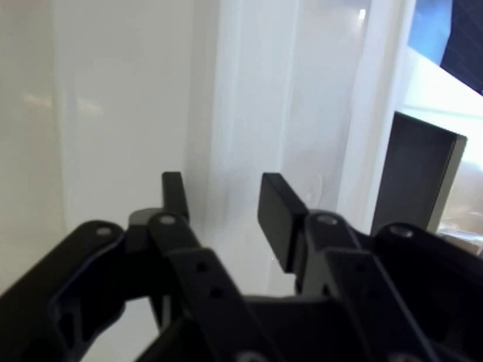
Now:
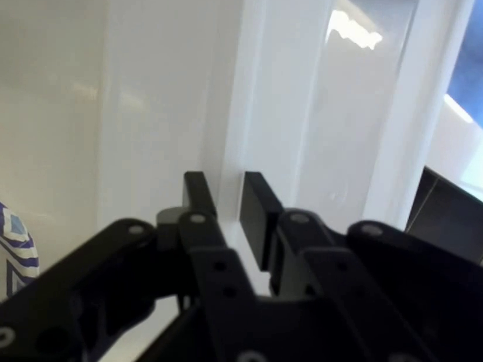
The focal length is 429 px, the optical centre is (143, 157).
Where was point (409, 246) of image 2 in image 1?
on the gripper
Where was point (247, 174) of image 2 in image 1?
moved
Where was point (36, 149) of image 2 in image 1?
out of view
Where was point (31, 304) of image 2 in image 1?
on the gripper
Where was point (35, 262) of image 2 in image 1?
out of view
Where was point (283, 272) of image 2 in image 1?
on the gripper
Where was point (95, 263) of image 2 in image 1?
on the gripper
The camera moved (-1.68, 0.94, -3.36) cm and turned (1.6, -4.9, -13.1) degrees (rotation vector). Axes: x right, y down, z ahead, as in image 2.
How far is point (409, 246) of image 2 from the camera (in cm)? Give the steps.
Same point in image 1: it moves with the camera, so can't triangulate
Depth by eye ≈ 11.2 cm
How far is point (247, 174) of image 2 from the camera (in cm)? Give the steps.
Same point in image 1: it moved, so can't triangulate
Depth by eye ≈ 16.3 cm
